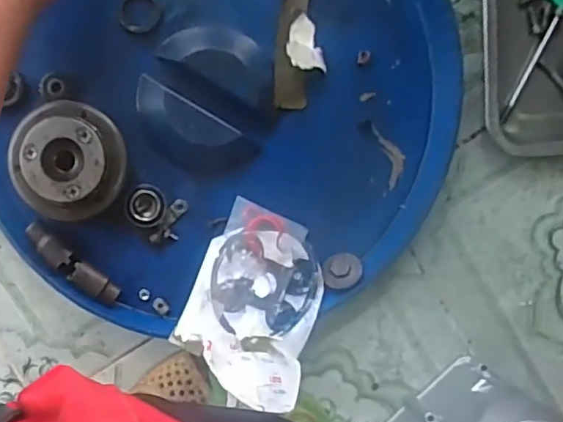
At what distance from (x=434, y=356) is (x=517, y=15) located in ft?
1.122

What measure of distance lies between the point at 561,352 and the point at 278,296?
0.303m

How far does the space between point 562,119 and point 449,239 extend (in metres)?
0.156

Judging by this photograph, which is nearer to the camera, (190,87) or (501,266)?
(190,87)

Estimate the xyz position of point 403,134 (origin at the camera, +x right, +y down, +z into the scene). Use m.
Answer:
(0.115, -0.073, 0.605)

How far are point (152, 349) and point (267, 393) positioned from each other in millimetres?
148

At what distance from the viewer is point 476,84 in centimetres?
60.3

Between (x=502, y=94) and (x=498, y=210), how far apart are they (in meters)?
0.113

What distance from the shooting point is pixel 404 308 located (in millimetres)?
610

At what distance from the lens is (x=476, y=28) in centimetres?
60.0

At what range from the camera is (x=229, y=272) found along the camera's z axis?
1.769 ft

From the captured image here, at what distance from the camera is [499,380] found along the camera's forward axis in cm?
60.0

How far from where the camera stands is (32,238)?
1.684 feet

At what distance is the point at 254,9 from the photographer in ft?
1.874

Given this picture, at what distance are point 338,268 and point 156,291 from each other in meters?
0.178

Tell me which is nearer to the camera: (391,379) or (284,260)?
(284,260)

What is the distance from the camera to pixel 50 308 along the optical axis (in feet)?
1.769

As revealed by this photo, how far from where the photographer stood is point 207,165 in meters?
0.564

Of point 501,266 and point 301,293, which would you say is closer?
point 301,293

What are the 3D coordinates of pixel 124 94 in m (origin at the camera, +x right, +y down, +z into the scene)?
(-0.151, -0.111, 0.550)

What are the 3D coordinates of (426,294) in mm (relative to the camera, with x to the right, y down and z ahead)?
(142, 86, 613)
